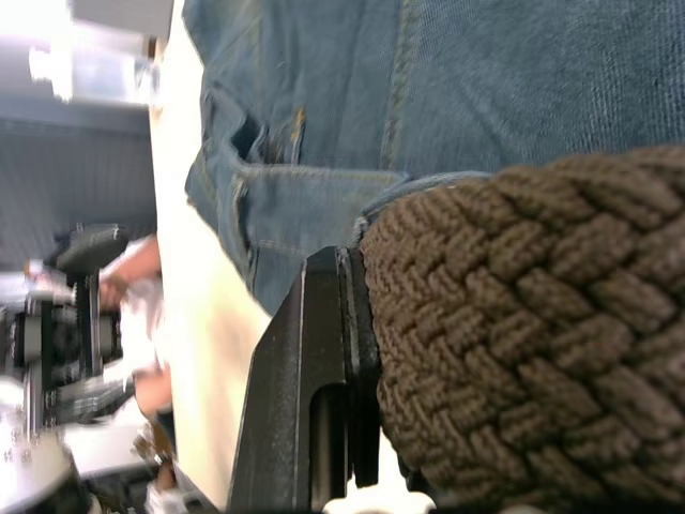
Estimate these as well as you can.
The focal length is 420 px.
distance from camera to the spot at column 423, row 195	6.4 cm.
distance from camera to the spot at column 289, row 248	22.9 cm.
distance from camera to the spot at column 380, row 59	18.3 cm.
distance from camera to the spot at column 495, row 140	13.6 cm.
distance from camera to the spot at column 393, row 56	17.6 cm.
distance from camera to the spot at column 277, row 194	22.9 cm.
